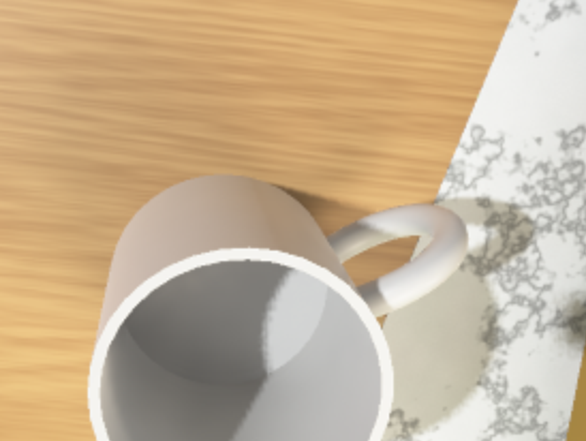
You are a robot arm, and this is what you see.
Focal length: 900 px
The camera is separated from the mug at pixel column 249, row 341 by 319 millimeters.
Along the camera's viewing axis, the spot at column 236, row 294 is 314 millimeters out.
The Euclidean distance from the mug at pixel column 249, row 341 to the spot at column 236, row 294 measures 18 millimeters.
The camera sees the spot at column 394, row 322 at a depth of 328 millimeters.
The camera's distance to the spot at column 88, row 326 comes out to 314 millimeters.
